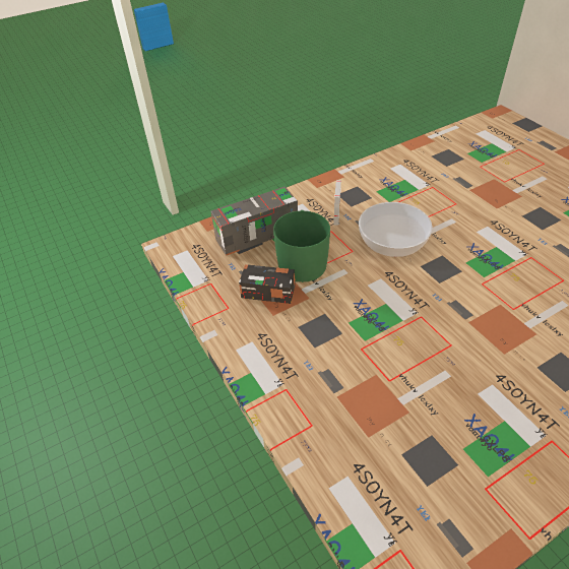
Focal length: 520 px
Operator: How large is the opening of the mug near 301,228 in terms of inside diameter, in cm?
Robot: ~9.2 centimetres.
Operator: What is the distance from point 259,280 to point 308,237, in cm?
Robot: ~14.5 centimetres.
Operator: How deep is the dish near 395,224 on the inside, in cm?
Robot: ~2.2 centimetres.
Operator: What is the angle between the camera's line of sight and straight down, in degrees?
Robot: ~44°.
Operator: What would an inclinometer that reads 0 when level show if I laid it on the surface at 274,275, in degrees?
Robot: ~0°.
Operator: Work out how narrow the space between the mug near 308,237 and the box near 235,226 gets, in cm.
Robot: ~2.0 centimetres.
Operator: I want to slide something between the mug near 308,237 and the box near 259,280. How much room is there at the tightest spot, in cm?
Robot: ~0.7 centimetres.
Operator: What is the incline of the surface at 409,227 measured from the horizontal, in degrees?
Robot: ~0°.
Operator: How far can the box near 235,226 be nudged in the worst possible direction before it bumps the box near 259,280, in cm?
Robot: ~7.6 centimetres.
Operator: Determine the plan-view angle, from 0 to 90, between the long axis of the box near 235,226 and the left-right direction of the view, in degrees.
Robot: ~27°.
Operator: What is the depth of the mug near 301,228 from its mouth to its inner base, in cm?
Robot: ~8.2 centimetres.
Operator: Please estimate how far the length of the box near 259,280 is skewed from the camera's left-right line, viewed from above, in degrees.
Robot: ~11°.
